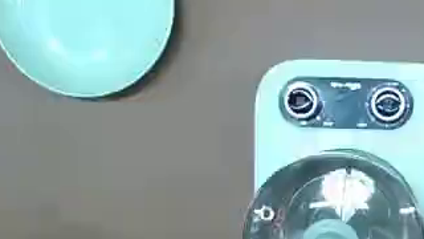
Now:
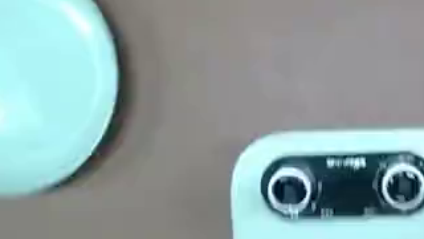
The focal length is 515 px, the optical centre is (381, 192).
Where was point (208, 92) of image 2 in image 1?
[243, 28]
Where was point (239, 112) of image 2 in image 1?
[265, 45]
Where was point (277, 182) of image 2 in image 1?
[291, 93]
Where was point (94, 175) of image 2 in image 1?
[151, 90]
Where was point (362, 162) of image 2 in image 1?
[358, 85]
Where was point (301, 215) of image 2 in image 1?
[308, 122]
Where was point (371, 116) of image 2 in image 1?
[370, 56]
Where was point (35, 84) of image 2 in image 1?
[109, 12]
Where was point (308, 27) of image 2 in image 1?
out of view
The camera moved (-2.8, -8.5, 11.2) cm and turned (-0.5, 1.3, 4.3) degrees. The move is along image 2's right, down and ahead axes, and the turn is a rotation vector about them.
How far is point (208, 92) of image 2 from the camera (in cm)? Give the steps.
Same point in image 1: (243, 28)
Lens distortion: small
With the camera's turn undone = (243, 28) rotated by (0.5, -1.3, -4.3) degrees = (218, 33)
Disparity in y = 33 - 92 = -59 px
Pixels from centre = 33 - 192 = -159 px
Depth = (focal length * move down - pixels from centre * move ahead) / disparity = (515 * (-8.5) - (-159) * 11.2) / (-59) = (-4377.5 - (-1780.8)) / (-59) = -2596.7 / (-59) = 44.0 cm
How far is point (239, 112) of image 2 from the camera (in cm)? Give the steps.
Same point in image 1: (265, 45)
Lens distortion: small
With the camera's turn undone = (265, 45) rotated by (0.5, -1.3, -4.3) degrees = (241, 49)
Disparity in y = 49 - 112 = -63 px
Pixels from centre = 49 - 192 = -143 px
Depth = (focal length * move down - pixels from centre * move ahead) / disparity = (515 * (-8.5) - (-143) * 11.2) / (-63) = (-4377.5 - (-1601.6)) / (-63) = -2775.9 / (-63) = 44.1 cm
